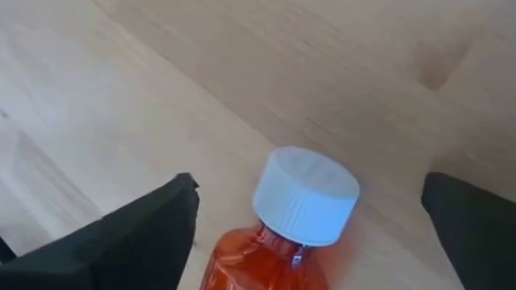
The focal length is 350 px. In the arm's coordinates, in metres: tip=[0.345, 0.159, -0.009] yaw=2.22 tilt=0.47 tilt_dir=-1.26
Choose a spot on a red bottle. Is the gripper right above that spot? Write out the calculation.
Red bottle: at (263, 289)
Spot straight below the gripper: (324, 189)
Error right in the picture ≈ -0.010 m
Error up in the picture ≈ -0.024 m
Picture right, in the arm's axes = (cos(yaw), sin(yaw)) = (cos(2.22), sin(2.22)) = (-0.605, 0.797)
Picture up, in the arm's axes = (-sin(yaw), cos(yaw)) = (-0.797, -0.605)
Move = error right × picture right + error up × picture up = -0.010 × (-0.605, 0.797) + (-0.024) × (-0.797, -0.605) = (0.025, 0.007) m
Goal = tip + move = (0.345, 0.159) + (0.025, 0.007) = (0.370, 0.166) m
Length of the move = √(0.025² + 0.007²) = 0.026 m
Lined up (within 0.02 m)? 0.026 ≥ 0.02, so no
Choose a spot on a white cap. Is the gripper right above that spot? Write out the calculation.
White cap: at (306, 195)
Spot straight below the gripper: (324, 189)
Error right in the picture ≈ 0.001 m
Error up in the picture ≈ 0.004 m
Picture right, in the arm's axes = (cos(yaw), sin(yaw)) = (cos(2.22), sin(2.22)) = (-0.605, 0.797)
Picture up, in the arm's axes = (-sin(yaw), cos(yaw)) = (-0.797, -0.605)
Move = error right × picture right + error up × picture up = 0.001 × (-0.605, 0.797) + 0.004 × (-0.797, -0.605) = (-0.004, -0.002) m
Goal = tip + move = (0.345, 0.159) + (-0.004, -0.002) = (0.341, 0.157) m
Length of the move = √((-0.004)² + (-0.002)²) = 0.004 m
Lined up (within 0.02 m)? 0.004 < 0.02, so yes
